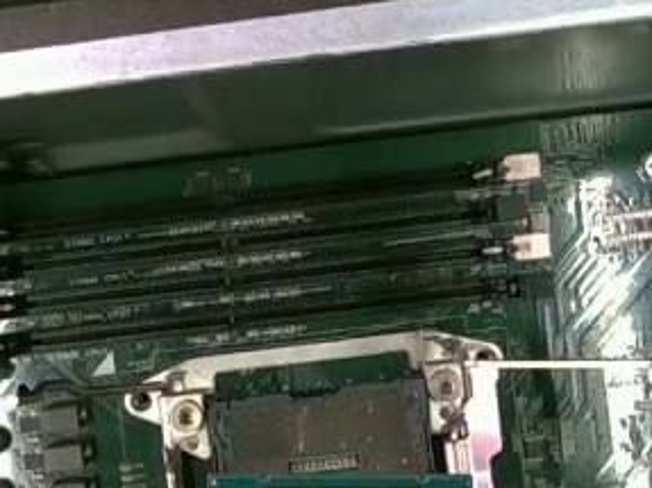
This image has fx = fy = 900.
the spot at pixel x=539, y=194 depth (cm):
24.8
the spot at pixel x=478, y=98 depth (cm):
21.5
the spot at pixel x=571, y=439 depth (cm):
24.7
